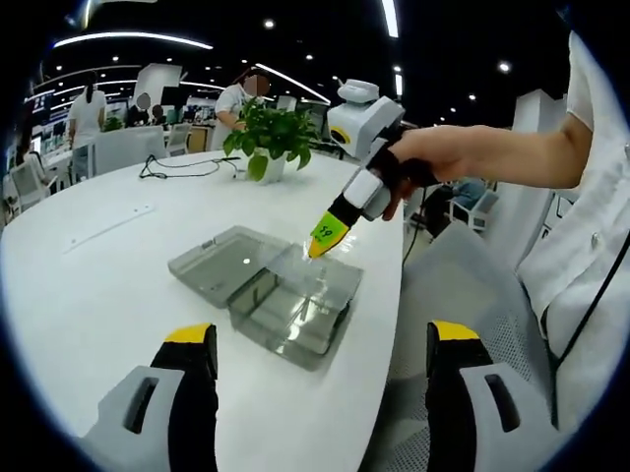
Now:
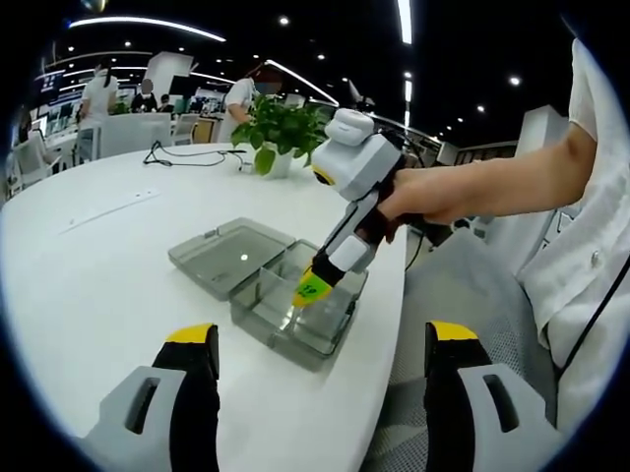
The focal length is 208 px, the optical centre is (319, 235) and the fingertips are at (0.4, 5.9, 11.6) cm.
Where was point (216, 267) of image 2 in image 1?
[214, 277]
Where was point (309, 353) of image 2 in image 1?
[306, 353]
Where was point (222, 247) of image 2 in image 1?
[220, 256]
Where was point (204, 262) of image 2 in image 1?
[202, 272]
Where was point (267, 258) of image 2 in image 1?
[263, 263]
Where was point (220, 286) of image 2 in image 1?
[219, 295]
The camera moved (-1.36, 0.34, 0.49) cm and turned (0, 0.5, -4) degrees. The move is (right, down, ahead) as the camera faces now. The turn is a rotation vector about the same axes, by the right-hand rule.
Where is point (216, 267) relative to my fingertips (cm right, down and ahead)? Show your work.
Match in image 1: (214, 277)
Lens distortion: too large to triangulate
Depth ≈ 23.6 cm
Right of the camera ≈ -13.0 cm
Down from the camera ≈ 4.1 cm
From the fingertips = (right, down, depth) − fingertips = (-13.0, 4.1, 23.6) − (0.4, 5.9, 11.6) = (-13.4, -1.8, 12.0) cm
Between the fingers? no
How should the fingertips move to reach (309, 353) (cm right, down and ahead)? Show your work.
Match in image 1: (306, 353)
Lens distortion: too large to triangulate
Depth ≈ 16.4 cm
Right of the camera ≈ -0.9 cm
Down from the camera ≈ 10.6 cm
From the fingertips = (right, down, depth) − fingertips = (-0.9, 10.6, 16.4) − (0.4, 5.9, 11.6) = (-1.3, 4.7, 4.8) cm
Between the fingers? no
